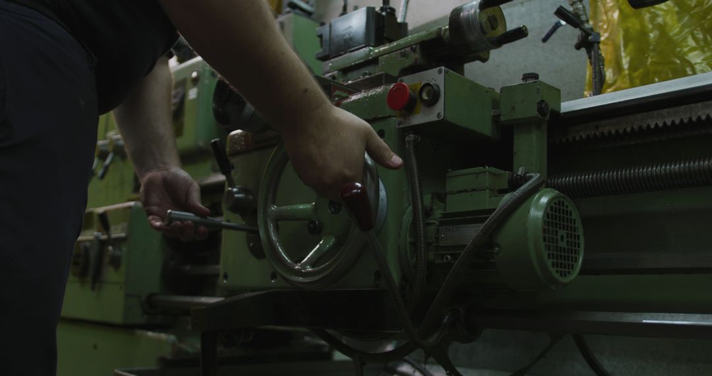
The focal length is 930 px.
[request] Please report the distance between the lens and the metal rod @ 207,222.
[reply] 157.3 cm
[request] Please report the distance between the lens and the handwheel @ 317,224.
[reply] 149.9 cm
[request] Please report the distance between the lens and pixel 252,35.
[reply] 110.7 cm
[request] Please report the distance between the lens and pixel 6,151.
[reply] 103.8 cm
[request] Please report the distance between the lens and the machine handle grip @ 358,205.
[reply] 121.2 cm
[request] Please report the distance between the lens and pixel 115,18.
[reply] 117.6 cm
